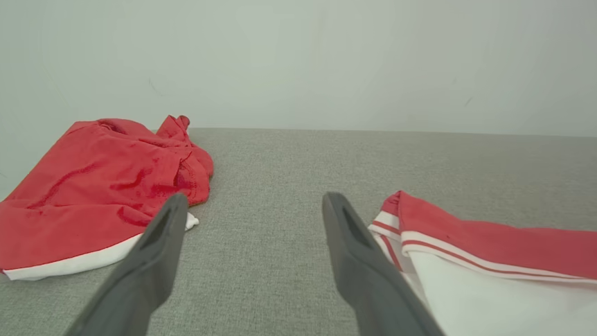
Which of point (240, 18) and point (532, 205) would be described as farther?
point (240, 18)

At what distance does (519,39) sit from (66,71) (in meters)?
0.806

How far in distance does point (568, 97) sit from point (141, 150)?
70.5 centimetres

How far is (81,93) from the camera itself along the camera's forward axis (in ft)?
2.060

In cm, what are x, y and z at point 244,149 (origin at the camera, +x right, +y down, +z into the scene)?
(-6.6, -2.2, 41.1)

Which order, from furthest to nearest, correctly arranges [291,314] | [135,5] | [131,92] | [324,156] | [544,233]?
[131,92], [135,5], [324,156], [544,233], [291,314]

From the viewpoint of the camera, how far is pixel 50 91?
624mm

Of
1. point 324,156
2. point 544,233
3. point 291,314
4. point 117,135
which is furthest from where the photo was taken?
point 324,156

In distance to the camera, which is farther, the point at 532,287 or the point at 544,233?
the point at 544,233

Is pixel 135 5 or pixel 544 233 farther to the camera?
pixel 135 5

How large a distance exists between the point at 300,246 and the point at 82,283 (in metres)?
0.169

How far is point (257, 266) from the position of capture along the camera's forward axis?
9.63 inches

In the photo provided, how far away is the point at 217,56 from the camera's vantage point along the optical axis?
23.74 inches

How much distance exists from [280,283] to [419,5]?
0.521 meters

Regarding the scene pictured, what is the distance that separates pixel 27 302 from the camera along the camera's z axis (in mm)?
209

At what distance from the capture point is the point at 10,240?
233mm

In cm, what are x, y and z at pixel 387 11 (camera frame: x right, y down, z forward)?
(14.0, -25.0, 57.8)

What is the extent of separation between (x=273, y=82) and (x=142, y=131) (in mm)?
306

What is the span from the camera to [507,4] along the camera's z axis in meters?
0.576

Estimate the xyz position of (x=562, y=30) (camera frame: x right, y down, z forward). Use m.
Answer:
(0.417, -0.219, 0.593)

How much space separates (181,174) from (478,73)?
546 millimetres

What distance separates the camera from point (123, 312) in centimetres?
6.2

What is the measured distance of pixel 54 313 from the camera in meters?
0.203
